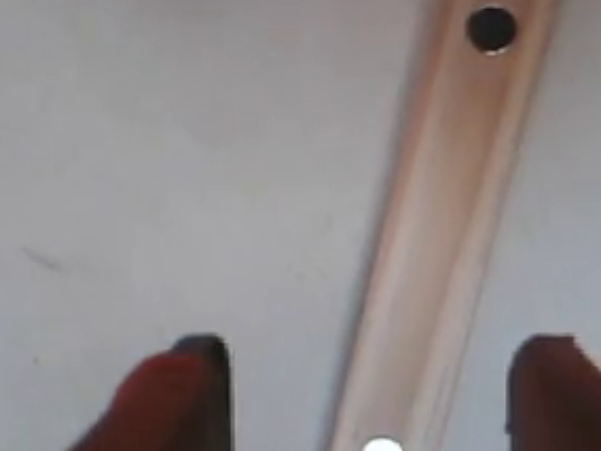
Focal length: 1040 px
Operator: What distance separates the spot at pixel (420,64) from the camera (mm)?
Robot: About 167 mm.
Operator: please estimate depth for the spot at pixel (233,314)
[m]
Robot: That's 0.188 m.
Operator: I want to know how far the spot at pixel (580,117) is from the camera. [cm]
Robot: Somewhere near 16.3 cm.
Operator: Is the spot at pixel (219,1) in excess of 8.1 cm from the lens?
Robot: Yes.
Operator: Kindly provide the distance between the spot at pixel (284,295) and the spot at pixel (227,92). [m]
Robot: About 0.037 m.
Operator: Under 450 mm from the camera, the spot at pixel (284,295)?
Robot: Yes.
